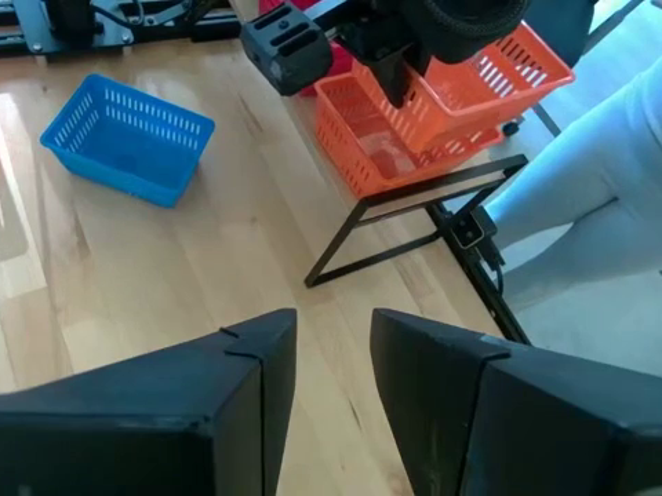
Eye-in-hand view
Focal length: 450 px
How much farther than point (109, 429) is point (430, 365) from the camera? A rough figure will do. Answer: About 4 cm.
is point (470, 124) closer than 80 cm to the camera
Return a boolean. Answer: True
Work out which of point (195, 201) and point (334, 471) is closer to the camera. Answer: Point (334, 471).
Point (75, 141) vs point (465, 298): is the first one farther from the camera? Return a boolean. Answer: False
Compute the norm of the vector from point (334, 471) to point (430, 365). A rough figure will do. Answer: About 42 cm.
